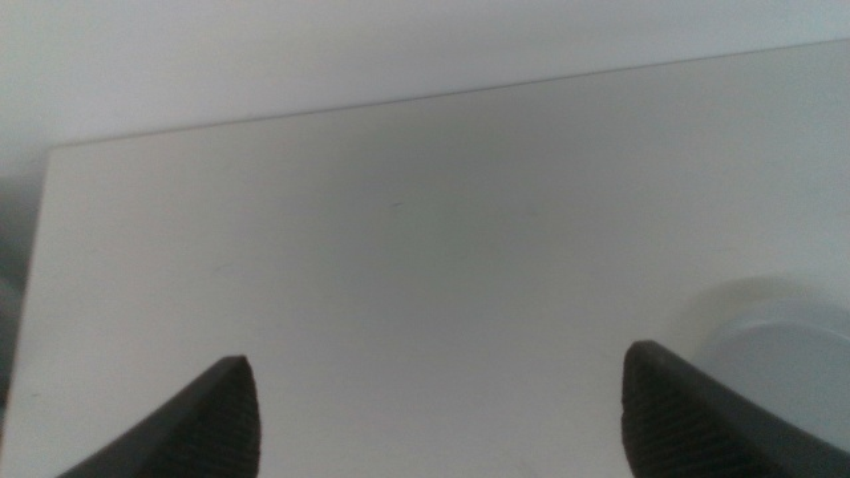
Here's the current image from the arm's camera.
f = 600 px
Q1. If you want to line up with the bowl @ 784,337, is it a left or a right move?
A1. Right

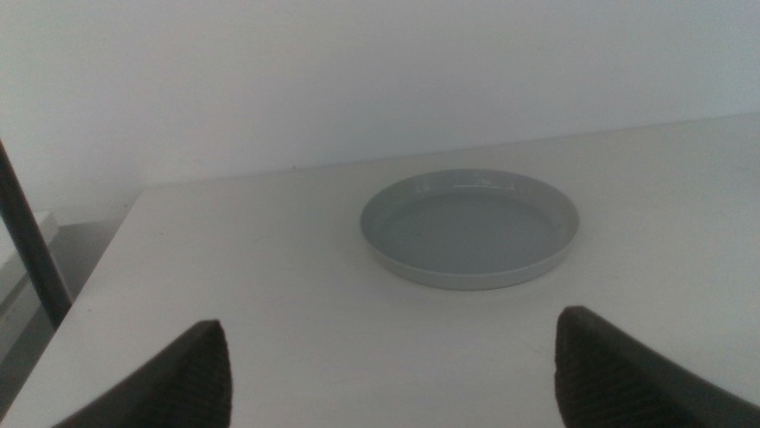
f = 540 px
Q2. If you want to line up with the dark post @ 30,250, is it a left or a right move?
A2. Left

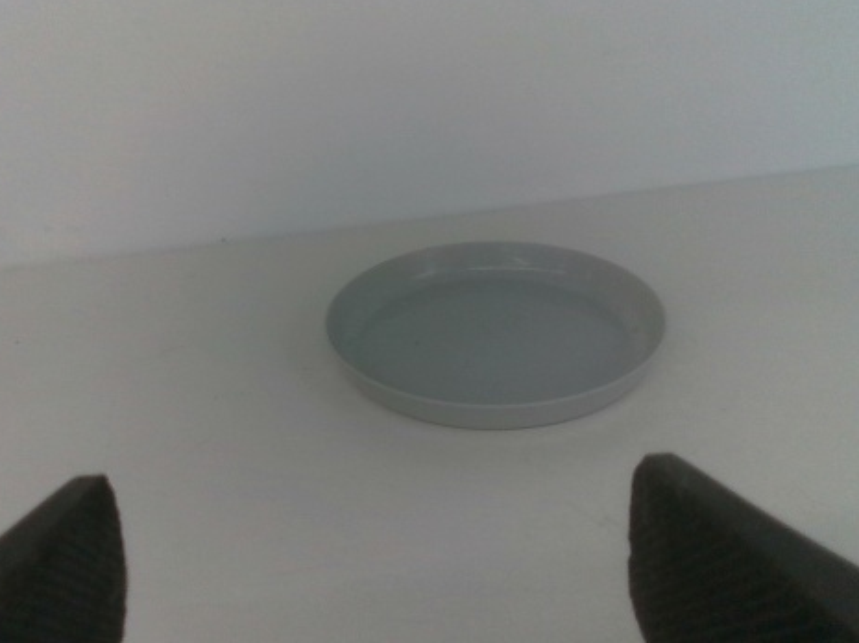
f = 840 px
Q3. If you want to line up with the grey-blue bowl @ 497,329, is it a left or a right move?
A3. Right

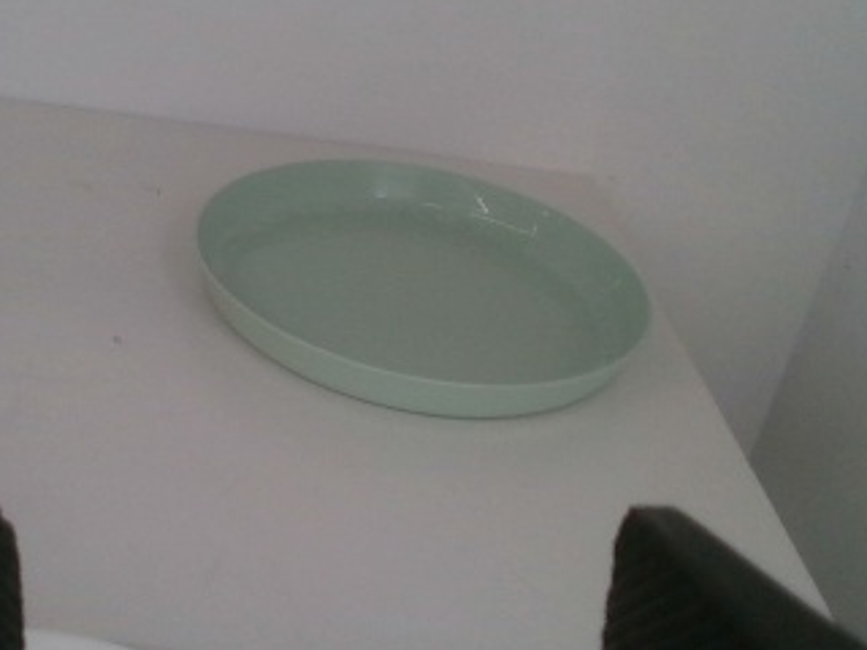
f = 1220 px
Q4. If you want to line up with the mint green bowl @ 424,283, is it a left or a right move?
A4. Right

